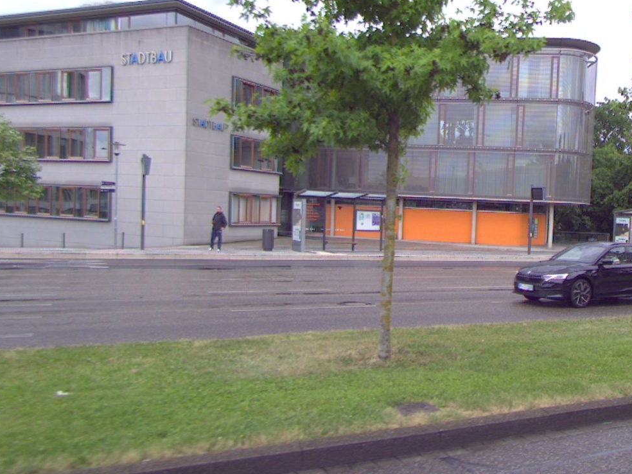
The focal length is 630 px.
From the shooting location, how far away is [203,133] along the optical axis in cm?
3674

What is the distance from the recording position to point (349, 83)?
658 centimetres

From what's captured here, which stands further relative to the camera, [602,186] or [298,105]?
[602,186]

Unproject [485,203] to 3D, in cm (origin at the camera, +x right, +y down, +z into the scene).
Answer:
(1372, -263, 4990)

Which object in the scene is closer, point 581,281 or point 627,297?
point 581,281

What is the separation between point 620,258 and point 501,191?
1130 inches

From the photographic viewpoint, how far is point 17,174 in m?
31.5

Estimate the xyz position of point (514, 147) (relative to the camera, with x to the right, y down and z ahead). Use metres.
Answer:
(13.43, -5.89, 41.31)

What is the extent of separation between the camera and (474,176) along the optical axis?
1678 inches

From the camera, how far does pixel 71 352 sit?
7.46m

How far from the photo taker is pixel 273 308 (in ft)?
40.1

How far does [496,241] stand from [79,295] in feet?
109

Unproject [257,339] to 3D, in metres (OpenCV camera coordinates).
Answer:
(-0.69, 1.24, 8.24)

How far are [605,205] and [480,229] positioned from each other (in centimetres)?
1634

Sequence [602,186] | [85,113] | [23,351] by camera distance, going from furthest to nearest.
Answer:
1. [602,186]
2. [85,113]
3. [23,351]

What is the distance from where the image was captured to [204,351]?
7.56 m

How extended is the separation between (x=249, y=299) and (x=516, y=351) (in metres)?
7.67

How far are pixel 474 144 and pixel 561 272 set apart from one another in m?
29.8

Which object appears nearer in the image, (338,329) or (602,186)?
(338,329)

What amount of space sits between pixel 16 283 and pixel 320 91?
38.5ft

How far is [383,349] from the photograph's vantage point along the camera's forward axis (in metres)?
6.93

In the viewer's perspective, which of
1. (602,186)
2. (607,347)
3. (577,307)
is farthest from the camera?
(602,186)

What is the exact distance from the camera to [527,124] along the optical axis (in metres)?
41.0
